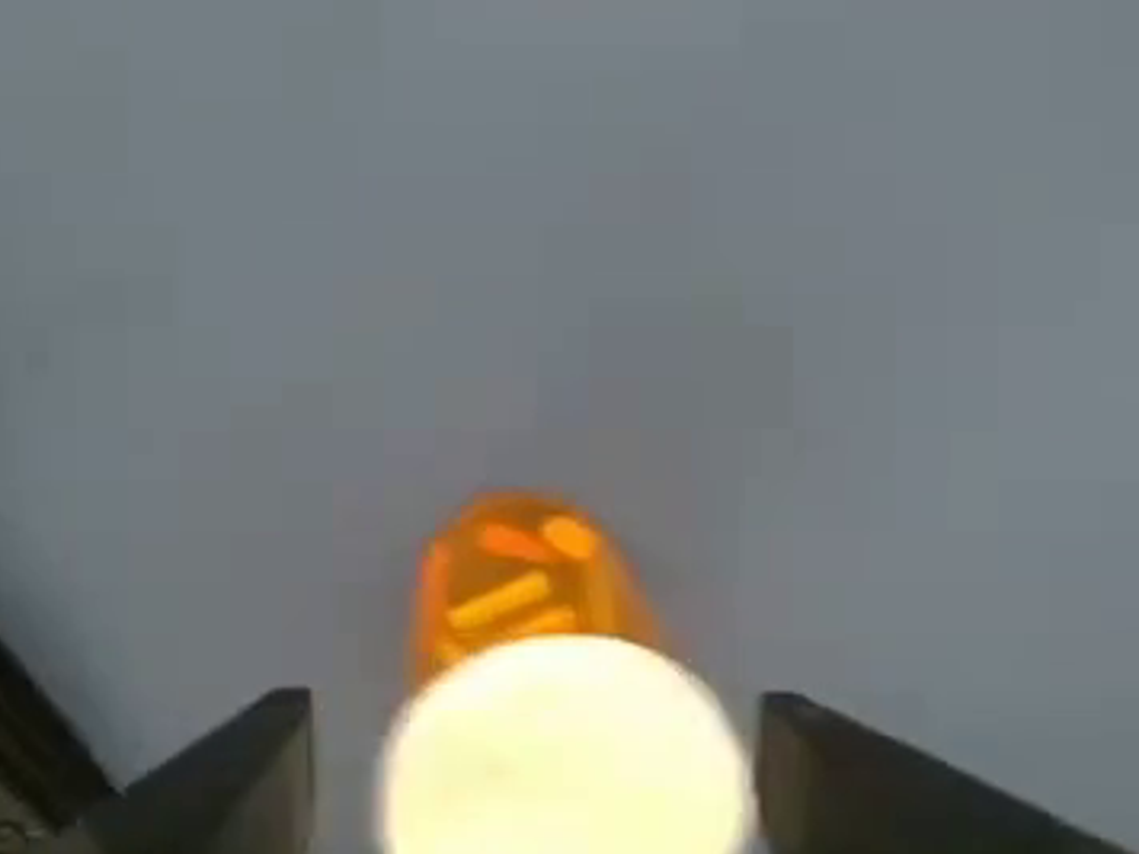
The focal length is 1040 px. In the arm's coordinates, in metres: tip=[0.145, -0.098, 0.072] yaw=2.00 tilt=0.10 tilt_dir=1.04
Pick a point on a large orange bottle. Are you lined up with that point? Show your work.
Large orange bottle: at (539, 737)
Spot straight below the gripper: (524, 668)
Offset right in the picture ~ 0.002 m
Offset up in the picture ~ -0.008 m
Picture right, in the arm's axes = (cos(yaw), sin(yaw)) = (cos(2.00), sin(2.00)) = (-0.416, 0.909)
Picture up, in the arm's axes = (-sin(yaw), cos(yaw)) = (-0.909, -0.416)
Move = offset right * picture right + offset up * picture up = 0.002 * (-0.416, 0.909) + (-0.008) * (-0.909, -0.416) = (0.006, 0.005) m
New position = tip + move = (0.145, -0.098) + (0.006, 0.005) = (0.151, -0.093) m
Distance to move = sqrt(0.006**2 + 0.005**2) = 0.008 m
Lined up (within 0.02 m)? 0.008 < 0.02, so yes
